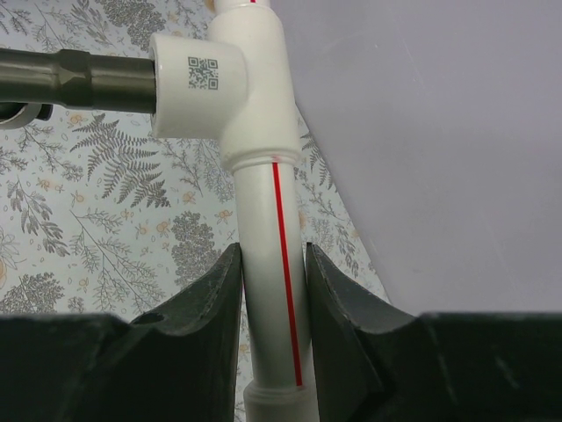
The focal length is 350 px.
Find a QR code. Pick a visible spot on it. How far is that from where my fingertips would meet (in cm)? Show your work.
Where the fingertips would meet: at (274, 253), depth: about 14.9 cm
QR code: at (204, 69), depth: about 11.8 cm
Ahead = object depth - fingertip depth = 11.8 - 14.9 = -3.1 cm
Right of the fingertips: about -2.4 cm
Down from the fingertips: about -6.7 cm
Total distance = sqrt(ahead^2 + right^2 + down^2) = sqrt((-3.1)^2 + (-2.4)^2 + (-6.7)^2) = 7.8 cm
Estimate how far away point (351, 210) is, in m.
0.671
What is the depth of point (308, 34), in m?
0.568
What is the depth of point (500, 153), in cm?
43.5
